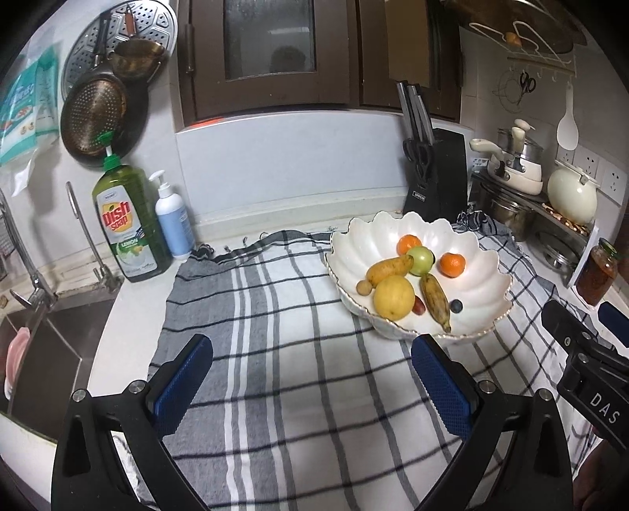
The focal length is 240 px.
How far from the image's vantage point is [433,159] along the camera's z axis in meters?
0.418

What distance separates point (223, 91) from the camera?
38.3cm

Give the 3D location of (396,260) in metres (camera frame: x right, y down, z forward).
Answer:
(0.121, -0.010, 0.334)

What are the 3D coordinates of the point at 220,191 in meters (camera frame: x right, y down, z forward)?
(-0.191, -0.159, 0.466)

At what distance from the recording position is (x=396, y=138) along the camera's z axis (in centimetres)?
49.2

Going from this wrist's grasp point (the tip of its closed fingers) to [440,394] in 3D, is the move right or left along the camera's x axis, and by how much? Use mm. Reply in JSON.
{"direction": "right", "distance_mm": 49}

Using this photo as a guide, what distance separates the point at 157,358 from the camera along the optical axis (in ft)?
0.856

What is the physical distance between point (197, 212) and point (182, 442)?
17.32 inches

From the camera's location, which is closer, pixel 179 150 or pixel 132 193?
pixel 132 193

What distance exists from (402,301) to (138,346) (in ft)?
1.250

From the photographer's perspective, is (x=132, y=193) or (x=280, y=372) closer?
(x=280, y=372)

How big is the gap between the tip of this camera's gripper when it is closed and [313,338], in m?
0.179

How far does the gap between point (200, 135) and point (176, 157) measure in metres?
0.065

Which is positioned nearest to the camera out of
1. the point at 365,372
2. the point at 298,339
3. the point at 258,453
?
the point at 258,453

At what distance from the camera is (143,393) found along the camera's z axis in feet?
0.190

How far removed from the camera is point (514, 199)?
427 millimetres

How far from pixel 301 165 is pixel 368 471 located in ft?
1.724

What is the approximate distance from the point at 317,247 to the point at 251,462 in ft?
1.207

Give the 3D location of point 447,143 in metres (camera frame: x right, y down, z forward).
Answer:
(0.284, -0.258, 0.399)

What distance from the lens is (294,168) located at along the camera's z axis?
48.2cm

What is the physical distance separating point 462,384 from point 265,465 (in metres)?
0.209

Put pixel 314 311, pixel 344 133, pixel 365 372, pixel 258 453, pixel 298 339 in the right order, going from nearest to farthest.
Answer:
pixel 258 453, pixel 365 372, pixel 298 339, pixel 314 311, pixel 344 133

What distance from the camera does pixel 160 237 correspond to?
401 millimetres

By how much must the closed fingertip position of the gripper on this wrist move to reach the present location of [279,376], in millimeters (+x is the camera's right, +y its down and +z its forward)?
(-37, 91, 126)

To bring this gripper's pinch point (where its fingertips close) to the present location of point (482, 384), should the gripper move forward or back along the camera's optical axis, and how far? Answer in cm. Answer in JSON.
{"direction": "back", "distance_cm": 6.7}

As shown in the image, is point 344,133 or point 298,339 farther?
point 344,133

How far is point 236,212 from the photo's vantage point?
19.76 inches
